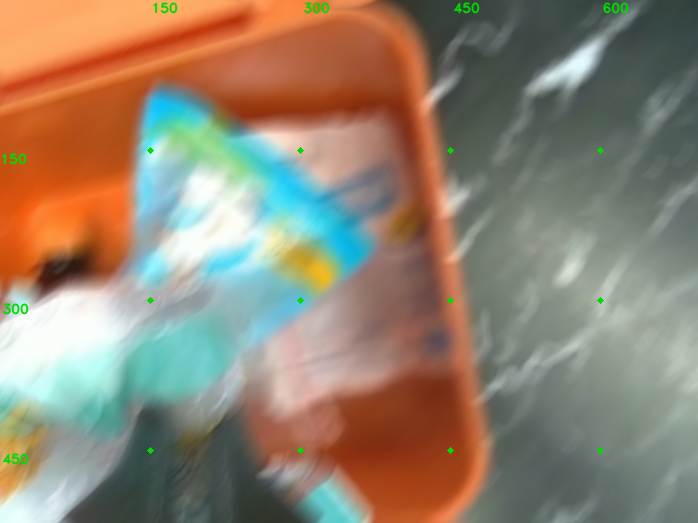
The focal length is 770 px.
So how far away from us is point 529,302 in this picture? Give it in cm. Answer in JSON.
{"estimate_cm": 34.5}
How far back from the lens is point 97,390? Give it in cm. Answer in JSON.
{"estimate_cm": 12.4}
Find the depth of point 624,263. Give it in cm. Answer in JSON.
{"estimate_cm": 34.1}
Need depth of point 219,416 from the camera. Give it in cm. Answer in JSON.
{"estimate_cm": 13.2}
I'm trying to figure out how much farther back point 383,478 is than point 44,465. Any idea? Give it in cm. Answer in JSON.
{"estimate_cm": 14.8}
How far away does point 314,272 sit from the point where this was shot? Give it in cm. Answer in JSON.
{"estimate_cm": 27.2}
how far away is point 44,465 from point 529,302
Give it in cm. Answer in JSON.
{"estimate_cm": 25.2}
